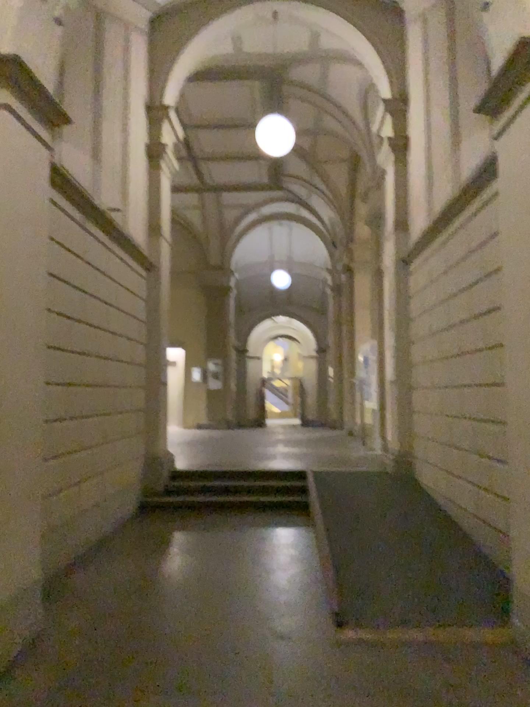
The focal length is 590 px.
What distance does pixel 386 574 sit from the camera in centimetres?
422

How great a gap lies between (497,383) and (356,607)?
197cm

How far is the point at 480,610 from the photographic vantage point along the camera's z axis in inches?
142

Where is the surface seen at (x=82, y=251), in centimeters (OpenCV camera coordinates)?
(-151, -79, 492)

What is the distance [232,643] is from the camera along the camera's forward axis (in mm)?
3254

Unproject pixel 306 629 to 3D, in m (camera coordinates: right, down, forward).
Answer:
(0.25, 1.65, 3.43)

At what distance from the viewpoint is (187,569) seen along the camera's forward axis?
4539 millimetres

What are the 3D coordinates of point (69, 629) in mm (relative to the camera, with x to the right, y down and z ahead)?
(-1128, 1643, 3414)

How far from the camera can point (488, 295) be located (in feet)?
14.8

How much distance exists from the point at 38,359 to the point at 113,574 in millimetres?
2002

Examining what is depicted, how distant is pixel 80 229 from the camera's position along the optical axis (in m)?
4.88

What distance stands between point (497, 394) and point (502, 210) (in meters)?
1.62

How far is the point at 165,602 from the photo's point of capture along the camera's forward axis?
386 cm

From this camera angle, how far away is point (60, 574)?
172 inches

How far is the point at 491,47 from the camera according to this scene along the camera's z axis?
3486mm

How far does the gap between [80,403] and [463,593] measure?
126 inches

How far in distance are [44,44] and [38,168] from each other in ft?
2.36
